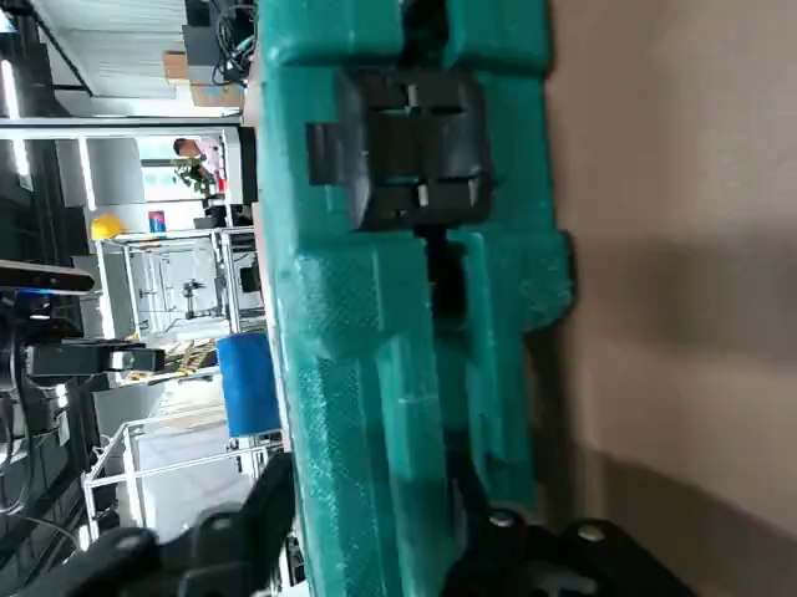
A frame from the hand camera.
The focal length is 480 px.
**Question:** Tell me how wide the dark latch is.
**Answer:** around 5.1 centimeters

